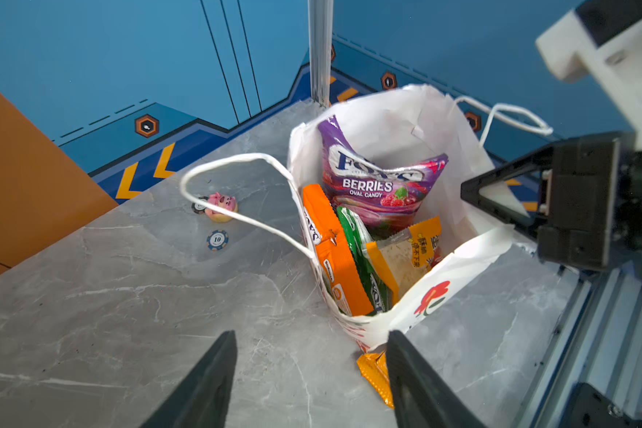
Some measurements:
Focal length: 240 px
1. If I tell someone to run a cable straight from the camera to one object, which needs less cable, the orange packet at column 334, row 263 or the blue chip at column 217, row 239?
The orange packet
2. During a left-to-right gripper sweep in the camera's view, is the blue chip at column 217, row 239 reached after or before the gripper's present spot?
Before
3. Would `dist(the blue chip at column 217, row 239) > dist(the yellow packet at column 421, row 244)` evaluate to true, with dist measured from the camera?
Yes
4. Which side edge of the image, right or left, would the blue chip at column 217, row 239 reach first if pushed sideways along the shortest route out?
Left
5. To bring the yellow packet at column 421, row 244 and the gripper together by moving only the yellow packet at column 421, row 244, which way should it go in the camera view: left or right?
Left
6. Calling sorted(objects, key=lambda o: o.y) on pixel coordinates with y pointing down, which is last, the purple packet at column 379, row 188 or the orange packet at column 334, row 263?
The orange packet
